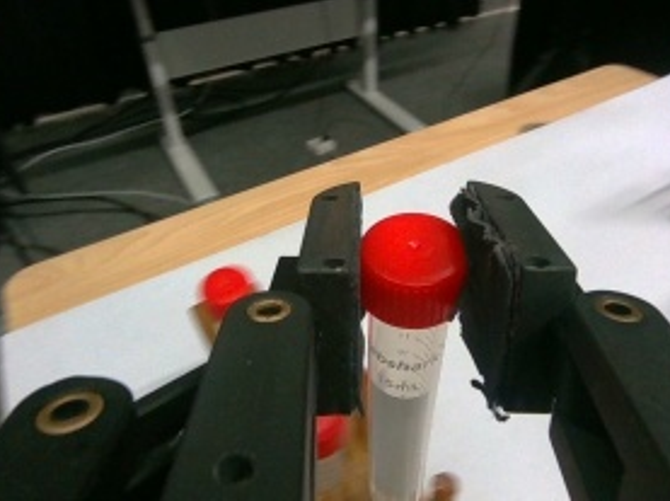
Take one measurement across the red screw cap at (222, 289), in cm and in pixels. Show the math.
Actual span ≈ 1.8 cm
Edge pixels: (206, 303), (243, 272)
Span in the image = √((243 − 206)² + (303 − 272)²) = 48 px
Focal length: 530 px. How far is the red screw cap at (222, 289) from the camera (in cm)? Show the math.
Depth = focal length × actual span ÷ span in the image = 530 × 1.8 ÷ 48 = 19.9 cm
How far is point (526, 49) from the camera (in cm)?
160.0
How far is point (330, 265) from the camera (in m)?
0.078
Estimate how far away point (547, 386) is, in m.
0.081
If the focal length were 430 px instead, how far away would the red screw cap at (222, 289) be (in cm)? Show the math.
Depth = focal length × actual span ÷ span in the image = 430 × 1.8 ÷ 48 = 16.1 cm
